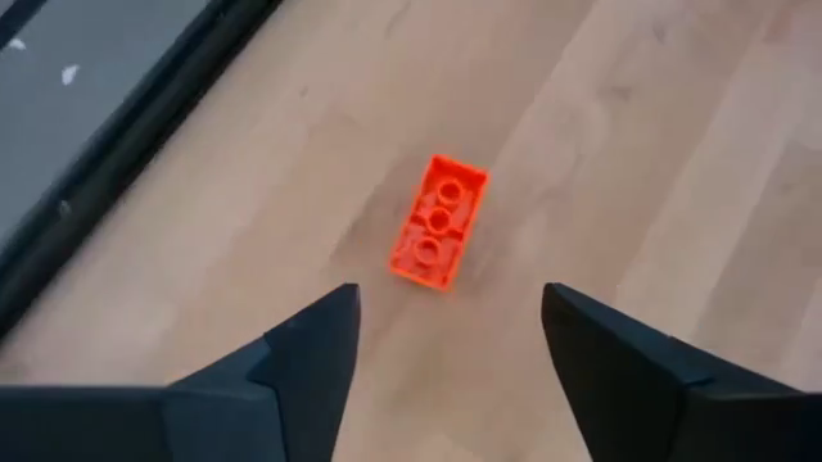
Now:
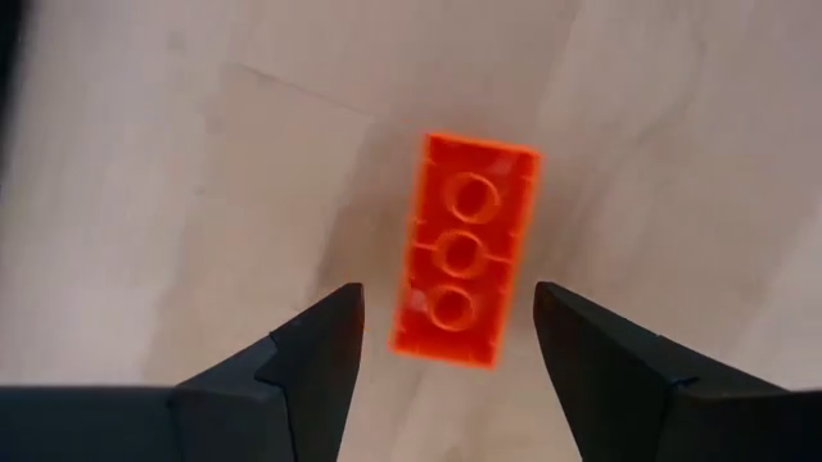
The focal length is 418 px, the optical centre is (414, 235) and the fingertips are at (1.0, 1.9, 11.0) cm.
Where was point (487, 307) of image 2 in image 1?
[446, 254]
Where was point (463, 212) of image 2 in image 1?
[443, 198]
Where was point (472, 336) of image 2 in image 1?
[434, 270]
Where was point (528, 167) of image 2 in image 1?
[479, 181]
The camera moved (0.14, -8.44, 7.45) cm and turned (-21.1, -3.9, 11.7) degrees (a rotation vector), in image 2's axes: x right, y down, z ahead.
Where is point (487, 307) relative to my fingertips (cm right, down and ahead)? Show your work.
Match in image 1: (446, 254)
Lens distortion: small
Without the rotation = (446, 254) rotated by (21.1, 3.9, -11.7) degrees = (464, 85)
Shift in y = 85 - 307 = -222 px
Pixels from centre = 85 - 235 = -150 px
Depth = (focal length × move down - pixels from centre × move ahead) / shift = (418 × (-8.44) - (-150) × 7.45) / (-222) = (-3527.92 - (-1117.5)) / (-222) = -2410.42 / (-222) = 10.9 cm
Right of the camera = (x - centre x) × depth / focal length = (487 - 414) × 10.9 / 418 = 1.9 cm
Down from the camera = (y - centre y) × depth / focal length = (307 - 235) × 10.9 / 418 = 1.9 cm
From the fingertips = (right, down, depth) - fingertips = (1.9, 1.9, 10.9) - (1.0, 1.9, 11.0) = (0.9, 0.0, -0.1) cm
If I closed now, would that point be between the fingertips? yes
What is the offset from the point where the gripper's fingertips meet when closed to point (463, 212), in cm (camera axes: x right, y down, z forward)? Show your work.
Match in image 1: (443, 198)
Lens distortion: small
Without the rotation = (443, 198) rotated by (21.1, 3.9, -11.7) degrees = (451, 21)
Shift in y = 21 - 212 = -191 px
Pixels from centre = 21 - 235 = -214 px
Depth = (focal length × move down - pixels from centre × move ahead) / shift = (418 × (-8.44) - (-214) × 7.45) / (-191) = (-3527.92 - (-1594.3)) / (-191) = -1933.62 / (-191) = 10.1 cm
Right of the camera = (x - centre x) × depth / focal length = (463 - 414) × 10.1 / 418 = 1.2 cm
Down from the camera = (y - centre y) × depth / focal length = (212 - 235) × 10.1 / 418 = -0.6 cm
From the fingertips = (right, down, depth) - fingertips = (1.2, -0.6, 10.1) - (1.0, 1.9, 11.0) = (0.2, -2.5, -0.9) cm
If I closed now, would that point be between the fingertips? no
